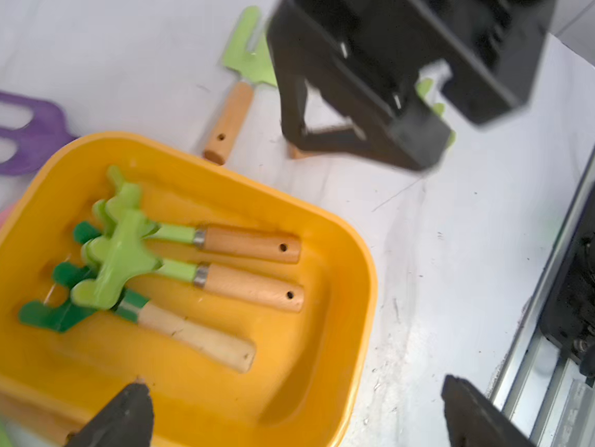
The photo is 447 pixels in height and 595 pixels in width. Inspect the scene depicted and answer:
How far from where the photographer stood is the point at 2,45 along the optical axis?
11.70 inches

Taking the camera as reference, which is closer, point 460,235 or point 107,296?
point 107,296

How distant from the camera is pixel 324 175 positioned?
33.4 cm

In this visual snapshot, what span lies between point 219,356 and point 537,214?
34.7 cm

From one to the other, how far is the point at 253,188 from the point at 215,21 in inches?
8.11

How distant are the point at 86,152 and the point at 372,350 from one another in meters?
0.27

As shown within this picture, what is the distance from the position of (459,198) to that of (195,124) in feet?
0.89

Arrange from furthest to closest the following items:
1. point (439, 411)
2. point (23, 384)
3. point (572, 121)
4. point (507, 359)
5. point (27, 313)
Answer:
point (572, 121), point (507, 359), point (439, 411), point (27, 313), point (23, 384)

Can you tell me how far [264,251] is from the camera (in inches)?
11.09

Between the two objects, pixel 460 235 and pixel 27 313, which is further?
pixel 460 235

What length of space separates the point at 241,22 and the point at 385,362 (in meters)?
0.34

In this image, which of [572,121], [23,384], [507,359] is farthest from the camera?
[572,121]

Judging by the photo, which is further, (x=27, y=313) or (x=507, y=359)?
(x=507, y=359)

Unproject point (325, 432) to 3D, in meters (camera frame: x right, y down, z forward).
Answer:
(0.018, 0.127, 0.239)

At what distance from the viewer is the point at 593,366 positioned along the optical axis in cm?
32.9

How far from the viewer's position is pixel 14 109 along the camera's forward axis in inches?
11.25

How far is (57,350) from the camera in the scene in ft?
0.83

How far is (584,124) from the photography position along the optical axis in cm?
42.6

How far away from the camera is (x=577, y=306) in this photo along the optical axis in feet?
1.14

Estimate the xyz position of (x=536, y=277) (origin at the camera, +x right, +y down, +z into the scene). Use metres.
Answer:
(0.237, 0.048, 0.360)

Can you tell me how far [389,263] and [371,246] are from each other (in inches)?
0.83

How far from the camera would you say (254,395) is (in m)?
0.28

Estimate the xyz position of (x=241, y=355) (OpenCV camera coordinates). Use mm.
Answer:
(-39, 87, 254)
